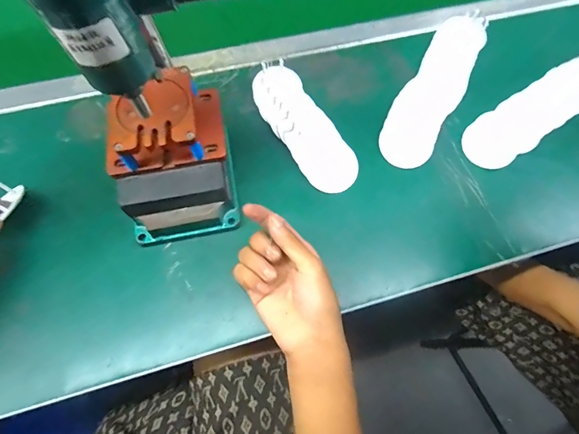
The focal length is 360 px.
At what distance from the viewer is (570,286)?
0.417 meters

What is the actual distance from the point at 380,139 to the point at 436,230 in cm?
12.7

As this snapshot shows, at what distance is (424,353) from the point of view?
1175mm

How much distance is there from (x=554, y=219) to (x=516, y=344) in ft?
0.901

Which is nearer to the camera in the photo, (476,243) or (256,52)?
(476,243)

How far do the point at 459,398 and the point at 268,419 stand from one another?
0.923 m

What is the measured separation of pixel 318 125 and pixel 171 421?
40.2 centimetres

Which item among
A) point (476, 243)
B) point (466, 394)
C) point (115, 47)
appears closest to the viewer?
point (115, 47)

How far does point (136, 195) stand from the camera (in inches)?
13.62

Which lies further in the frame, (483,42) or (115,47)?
(483,42)

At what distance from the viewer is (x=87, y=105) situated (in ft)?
1.518

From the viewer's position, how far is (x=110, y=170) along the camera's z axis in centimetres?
34.2

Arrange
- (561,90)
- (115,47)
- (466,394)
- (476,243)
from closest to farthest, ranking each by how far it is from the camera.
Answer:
(115,47) → (476,243) → (561,90) → (466,394)

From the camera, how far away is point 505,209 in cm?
39.4

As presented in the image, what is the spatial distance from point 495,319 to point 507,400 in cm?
63.0

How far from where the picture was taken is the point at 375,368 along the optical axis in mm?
1212

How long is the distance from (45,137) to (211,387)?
0.362 metres

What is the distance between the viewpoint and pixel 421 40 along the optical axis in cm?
49.6

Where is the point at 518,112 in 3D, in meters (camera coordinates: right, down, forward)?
(0.295, -0.135, 0.439)

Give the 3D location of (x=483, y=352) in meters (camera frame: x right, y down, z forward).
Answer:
(0.616, 0.428, 1.115)

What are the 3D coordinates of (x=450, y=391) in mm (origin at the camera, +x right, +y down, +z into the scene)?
(499, 540, 1101)

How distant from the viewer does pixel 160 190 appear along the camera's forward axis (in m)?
0.351

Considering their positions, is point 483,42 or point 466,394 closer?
point 483,42
